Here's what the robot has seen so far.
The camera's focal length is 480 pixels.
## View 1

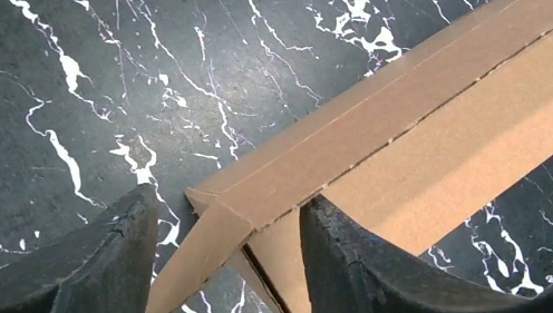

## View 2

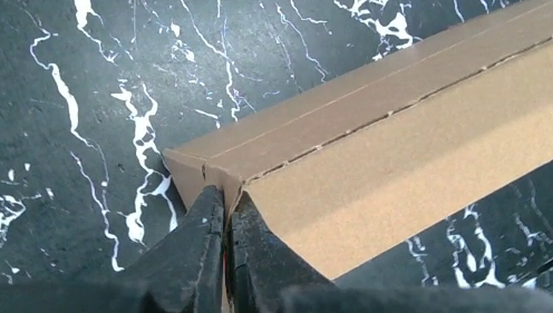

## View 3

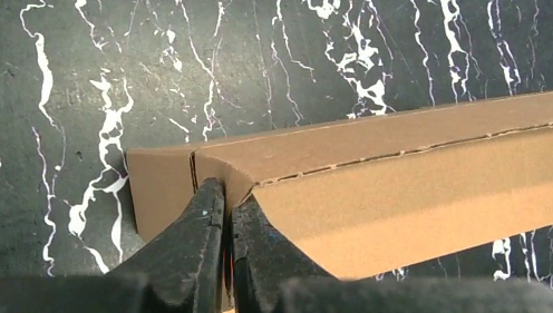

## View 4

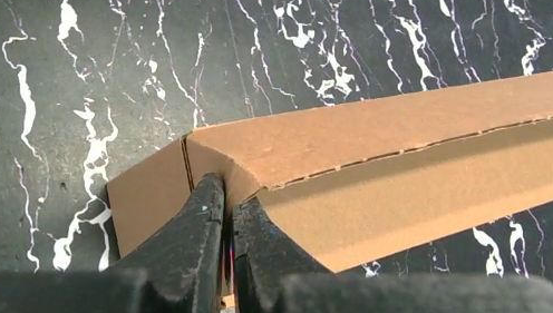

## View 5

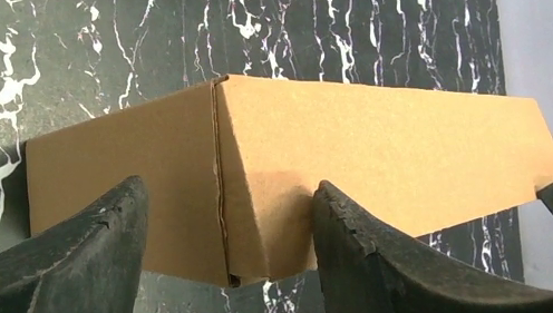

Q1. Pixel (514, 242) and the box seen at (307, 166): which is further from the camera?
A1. pixel (514, 242)

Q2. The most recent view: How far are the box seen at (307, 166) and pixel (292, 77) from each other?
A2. 280 millimeters

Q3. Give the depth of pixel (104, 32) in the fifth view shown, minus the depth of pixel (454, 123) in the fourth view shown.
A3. 117 millimeters

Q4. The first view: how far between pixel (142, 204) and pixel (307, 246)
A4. 44 millimeters

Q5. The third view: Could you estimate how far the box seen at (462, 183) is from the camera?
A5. 221 millimeters

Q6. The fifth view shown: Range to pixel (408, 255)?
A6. 91 millimeters

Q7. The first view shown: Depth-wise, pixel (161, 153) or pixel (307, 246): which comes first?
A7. pixel (307, 246)

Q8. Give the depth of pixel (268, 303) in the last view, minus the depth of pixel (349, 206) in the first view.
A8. 207 millimeters

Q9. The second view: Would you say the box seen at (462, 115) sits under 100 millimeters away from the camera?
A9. no

